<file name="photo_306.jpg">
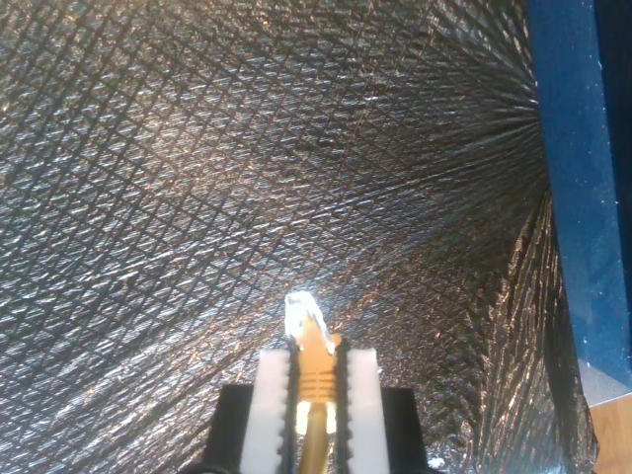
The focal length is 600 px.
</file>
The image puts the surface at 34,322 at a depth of 29.3 centimetres.
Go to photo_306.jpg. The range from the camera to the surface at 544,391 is 37.0 centimetres.
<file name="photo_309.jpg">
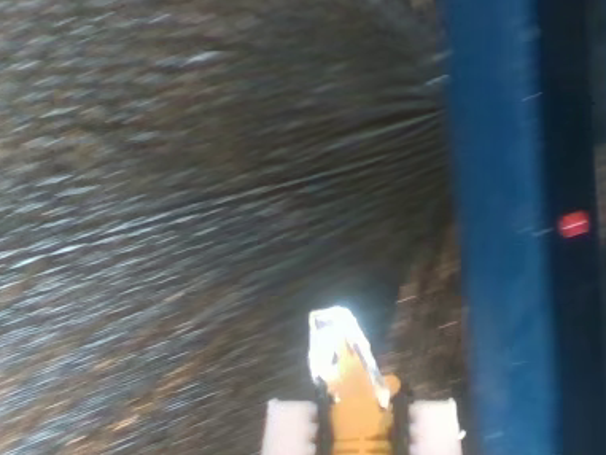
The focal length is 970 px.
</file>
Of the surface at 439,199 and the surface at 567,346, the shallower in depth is the surface at 439,199.
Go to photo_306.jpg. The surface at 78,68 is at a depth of 28.4 centimetres.
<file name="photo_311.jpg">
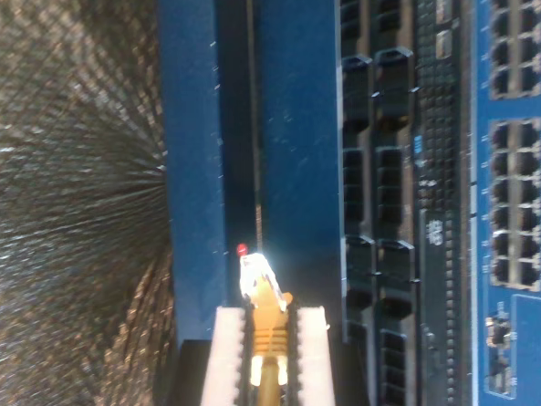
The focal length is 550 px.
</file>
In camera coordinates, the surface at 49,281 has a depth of 33.7 centimetres.
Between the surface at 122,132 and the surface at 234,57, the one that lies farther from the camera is the surface at 234,57.
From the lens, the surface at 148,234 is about 38.1 centimetres away.
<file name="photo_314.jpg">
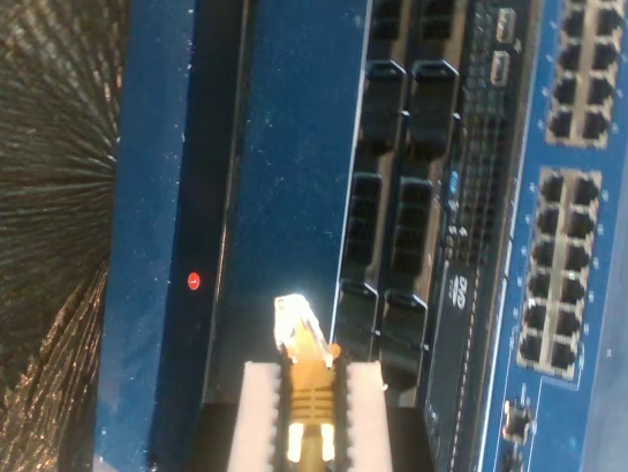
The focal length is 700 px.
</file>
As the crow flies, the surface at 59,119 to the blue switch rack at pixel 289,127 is 12.7 centimetres.
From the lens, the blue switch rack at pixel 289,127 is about 40.4 centimetres away.
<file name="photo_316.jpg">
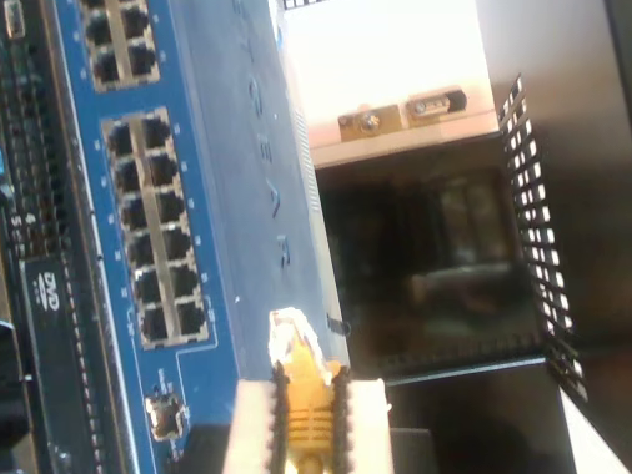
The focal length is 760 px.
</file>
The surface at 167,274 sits 28.2 centimetres from the camera.
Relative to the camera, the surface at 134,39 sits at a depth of 28.4 centimetres.
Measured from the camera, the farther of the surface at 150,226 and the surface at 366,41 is the surface at 366,41.
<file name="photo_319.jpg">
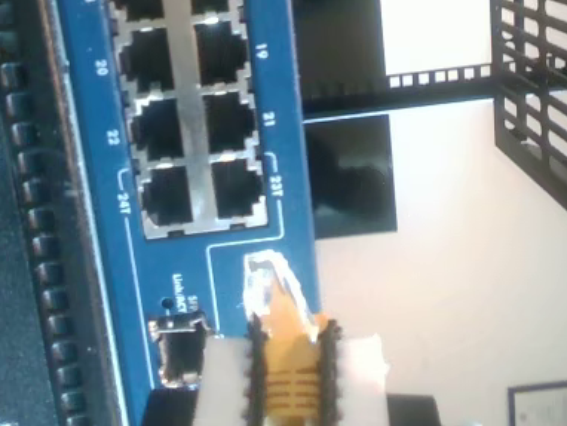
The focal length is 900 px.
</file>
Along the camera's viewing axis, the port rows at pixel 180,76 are 17.7 centimetres out.
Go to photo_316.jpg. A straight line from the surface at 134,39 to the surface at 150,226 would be 7.0 centimetres long.
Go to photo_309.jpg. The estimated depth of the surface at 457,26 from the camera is 43.1 centimetres.
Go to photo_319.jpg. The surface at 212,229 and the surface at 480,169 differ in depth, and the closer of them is the surface at 212,229.
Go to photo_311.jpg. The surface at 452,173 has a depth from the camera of 30.1 centimetres.
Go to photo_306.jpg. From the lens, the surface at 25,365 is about 29.3 centimetres away.
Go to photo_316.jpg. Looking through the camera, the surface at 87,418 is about 27.4 centimetres away.
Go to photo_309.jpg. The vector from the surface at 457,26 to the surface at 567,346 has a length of 16.3 centimetres.
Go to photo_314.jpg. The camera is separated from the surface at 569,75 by 30.3 centimetres.
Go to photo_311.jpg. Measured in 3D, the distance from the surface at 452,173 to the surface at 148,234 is 20.2 centimetres.
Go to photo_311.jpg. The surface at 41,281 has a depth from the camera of 33.4 centimetres.
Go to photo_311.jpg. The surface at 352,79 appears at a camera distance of 34.5 centimetres.
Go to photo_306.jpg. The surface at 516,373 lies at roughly 36.2 centimetres from the camera.
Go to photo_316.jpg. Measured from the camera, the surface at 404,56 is 91.3 centimetres away.
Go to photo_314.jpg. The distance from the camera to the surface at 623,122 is 29.2 centimetres.
